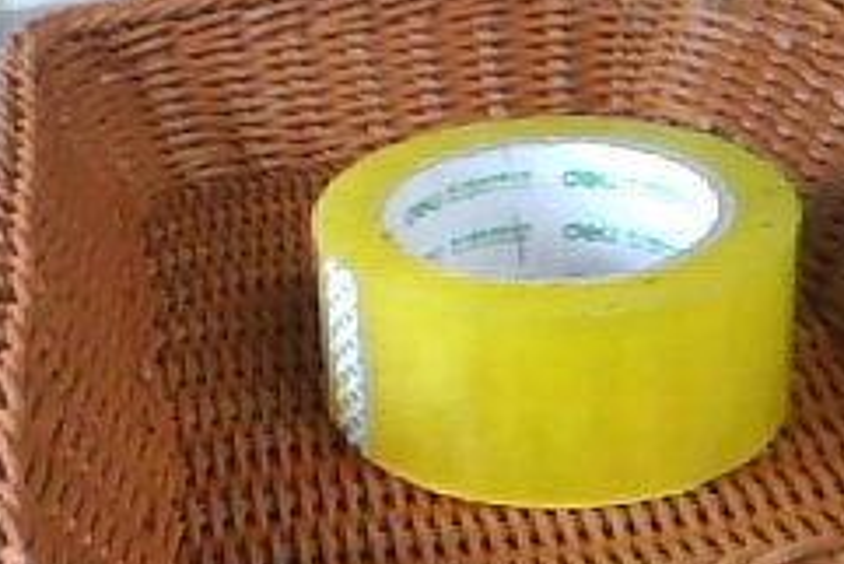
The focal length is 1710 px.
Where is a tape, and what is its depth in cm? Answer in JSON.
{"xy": [558, 296], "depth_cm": 35.6}
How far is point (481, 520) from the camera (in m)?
0.37
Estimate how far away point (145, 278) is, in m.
0.48
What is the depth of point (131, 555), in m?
0.35
